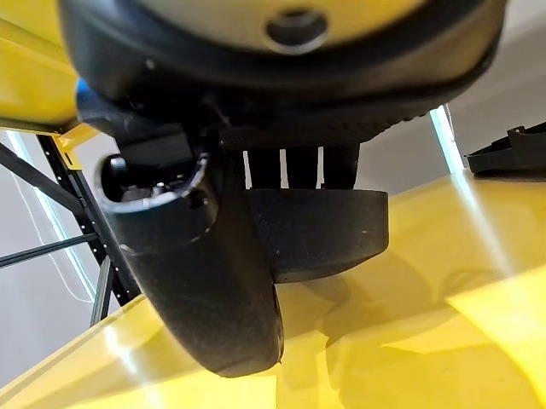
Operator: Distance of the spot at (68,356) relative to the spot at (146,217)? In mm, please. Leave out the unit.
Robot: 436
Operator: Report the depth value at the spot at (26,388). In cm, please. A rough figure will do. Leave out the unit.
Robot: 28
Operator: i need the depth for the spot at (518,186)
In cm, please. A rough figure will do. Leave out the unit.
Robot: 27
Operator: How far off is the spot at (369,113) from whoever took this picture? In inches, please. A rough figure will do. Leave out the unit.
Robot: 2
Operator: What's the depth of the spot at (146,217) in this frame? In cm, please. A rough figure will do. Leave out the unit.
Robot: 5
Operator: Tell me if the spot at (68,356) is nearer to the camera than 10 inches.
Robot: No
